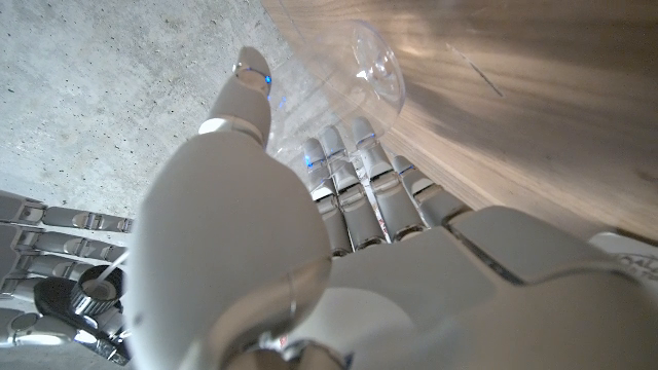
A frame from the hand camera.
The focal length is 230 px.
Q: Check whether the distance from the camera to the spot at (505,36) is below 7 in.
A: yes
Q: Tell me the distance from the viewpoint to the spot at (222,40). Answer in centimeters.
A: About 55.4 cm.
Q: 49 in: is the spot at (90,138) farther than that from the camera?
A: no
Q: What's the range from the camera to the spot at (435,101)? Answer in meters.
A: About 0.166 m.
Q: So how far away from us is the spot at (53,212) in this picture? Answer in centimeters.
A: 22.9 cm from the camera.
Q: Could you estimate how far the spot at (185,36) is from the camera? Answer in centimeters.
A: 52.8 cm, roughly.
